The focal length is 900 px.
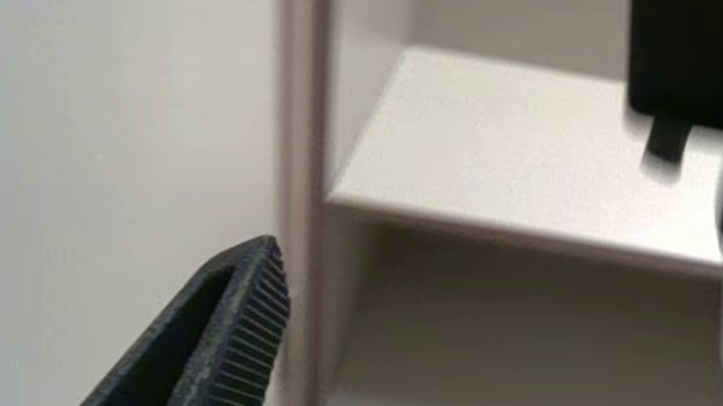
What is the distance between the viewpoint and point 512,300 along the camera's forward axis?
1458 millimetres

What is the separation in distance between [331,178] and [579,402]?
54.9cm

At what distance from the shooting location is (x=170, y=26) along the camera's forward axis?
2.068 feet

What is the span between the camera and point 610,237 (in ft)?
3.383

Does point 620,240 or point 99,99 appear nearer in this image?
point 99,99

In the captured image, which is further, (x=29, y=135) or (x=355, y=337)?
(x=355, y=337)

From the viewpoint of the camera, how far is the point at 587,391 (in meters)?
1.301

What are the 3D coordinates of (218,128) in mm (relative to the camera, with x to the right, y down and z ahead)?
(-108, -56, 740)

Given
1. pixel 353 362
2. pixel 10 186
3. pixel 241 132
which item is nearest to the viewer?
pixel 10 186

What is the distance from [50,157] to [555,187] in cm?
73.1

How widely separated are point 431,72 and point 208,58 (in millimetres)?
658

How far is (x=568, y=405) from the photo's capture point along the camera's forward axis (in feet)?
4.184

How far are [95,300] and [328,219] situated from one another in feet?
1.602

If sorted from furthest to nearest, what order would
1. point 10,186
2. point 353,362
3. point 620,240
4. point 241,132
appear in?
point 353,362, point 620,240, point 241,132, point 10,186

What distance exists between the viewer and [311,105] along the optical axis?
36.46 inches

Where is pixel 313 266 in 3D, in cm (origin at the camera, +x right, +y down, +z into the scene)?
(-5.1, 7.3, 103.7)

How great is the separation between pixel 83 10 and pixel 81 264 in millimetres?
141

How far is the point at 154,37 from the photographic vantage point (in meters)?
0.610

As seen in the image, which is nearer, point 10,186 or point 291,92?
point 10,186

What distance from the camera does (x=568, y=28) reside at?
137.8 cm

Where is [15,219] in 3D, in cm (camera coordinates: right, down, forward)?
(-16.7, 1.0, 47.8)

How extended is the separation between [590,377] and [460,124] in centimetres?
44.9

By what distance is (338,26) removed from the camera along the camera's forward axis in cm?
93.2
